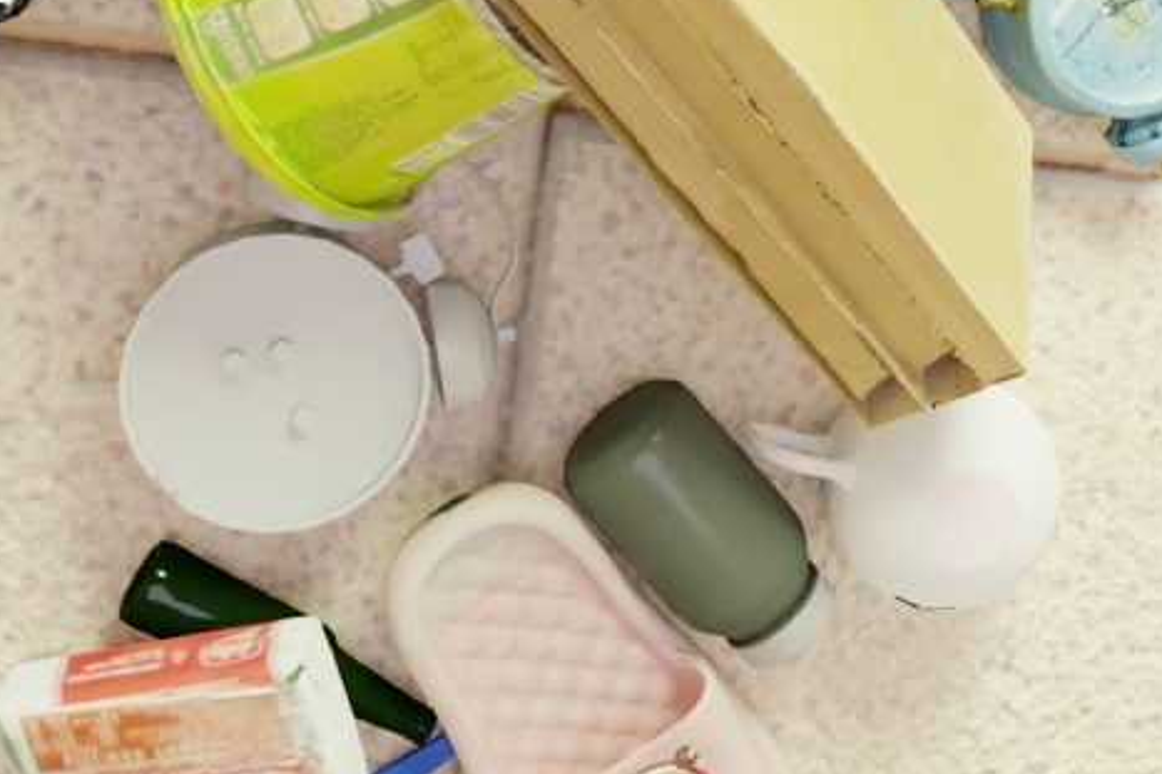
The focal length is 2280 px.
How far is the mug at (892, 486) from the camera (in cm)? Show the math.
Opposite edges: (746, 445), (1055, 447)
Actual size ≈ 11.7 cm
Size in pixels = √((1055 - 746)² + (447 - 445)²) = 309 px
Distance from the camera = focal length · actual size / size in pixels = 2280 · 11.7 / 309 = 86.3 cm
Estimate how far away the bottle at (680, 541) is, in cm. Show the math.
Opposite edges: (596, 412), (810, 642)
Actual size ≈ 11.8 cm
Size in pixels = √((810 - 596)² + (642 - 412)²) = 314 px
Distance from the camera = focal length · actual size / size in pixels = 2280 · 11.8 / 314 = 85.7 cm
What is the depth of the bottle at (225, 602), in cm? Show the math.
Opposite edges: (132, 576), (437, 727)
Actual size ≈ 12.5 cm
Size in pixels = √((437 - 132)² + (727 - 576)²) = 340 px
Distance from the camera = focal length · actual size / size in pixels = 2280 · 12.5 / 340 = 83.8 cm
